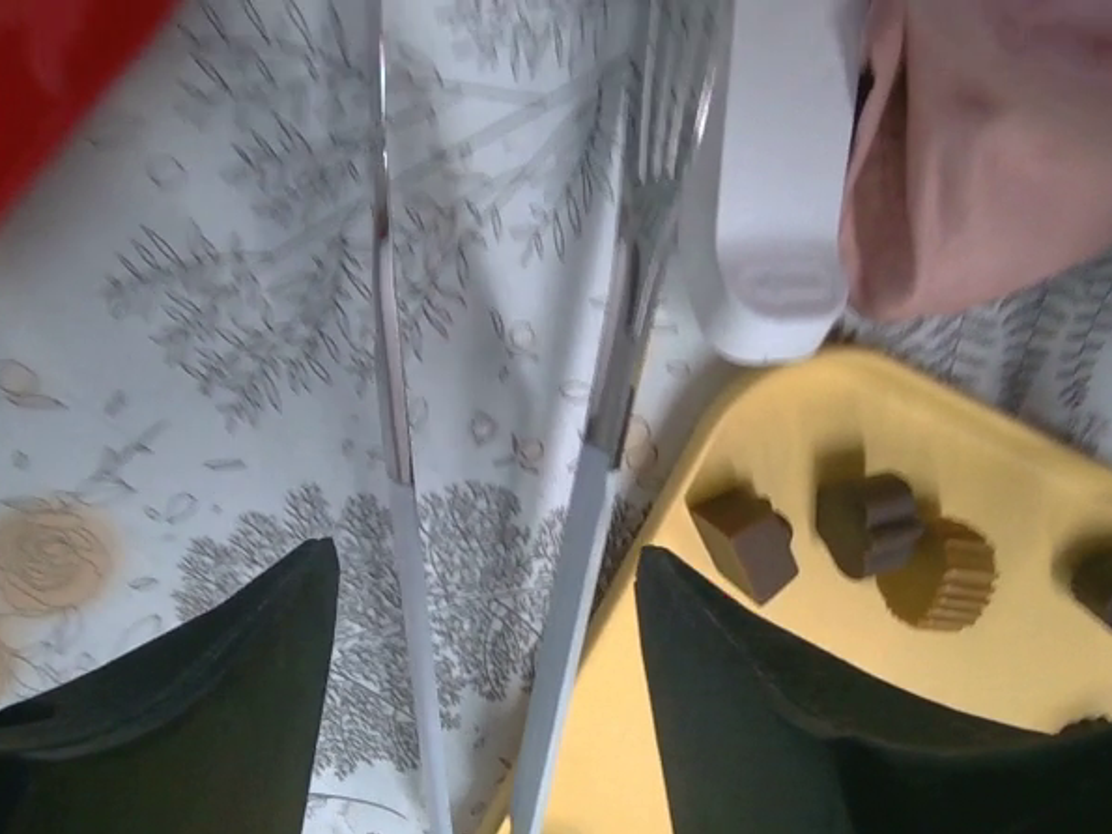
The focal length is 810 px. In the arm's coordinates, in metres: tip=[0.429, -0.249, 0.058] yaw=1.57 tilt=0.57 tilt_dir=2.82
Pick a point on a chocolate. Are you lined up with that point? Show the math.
Chocolate: pixel (744, 532)
Going straight down, the gripper lands at: (454, 471)
Gap right in the picture ≈ 0.069 m
Gap up in the picture ≈ -0.015 m
Picture right, in the arm's axes = (cos(yaw), sin(yaw)) = (cos(1.57), sin(1.57)) = (0.001, 1.000)
Picture up, in the arm's axes = (-sin(yaw), cos(yaw)) = (-1.000, 0.001)
Move = gap right × picture right + gap up × picture up = 0.069 × (0.001, 1.000) + (-0.015) × (-1.000, 0.001) = (0.015, 0.069) m
New position = tip + move = (0.429, -0.249) + (0.015, 0.069) = (0.444, -0.180) m
Distance to move = √(0.015² + 0.069²) = 0.071 m
Lined up (within 0.02 m)? 0.071 ≥ 0.02, so no
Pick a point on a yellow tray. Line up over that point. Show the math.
Yellow tray: pixel (1036, 672)
Going straight down, the gripper lands at: (454, 471)
Gap right in the picture ≈ 0.183 m
Gap up in the picture ≈ -0.078 m
Picture right, in the arm's axes = (cos(yaw), sin(yaw)) = (cos(1.57), sin(1.57)) = (0.001, 1.000)
Picture up, in the arm's axes = (-sin(yaw), cos(yaw)) = (-1.000, 0.001)
Move = gap right × picture right + gap up × picture up = 0.183 × (0.001, 1.000) + (-0.078) × (-1.000, 0.001) = (0.078, 0.183) m
New position = tip + move = (0.429, -0.249) + (0.078, 0.183) = (0.507, -0.066) m
Distance to move = √(0.078² + 0.183²) = 0.199 m
Lined up already (within 0.02 m)? 0.199 ≥ 0.02, so no
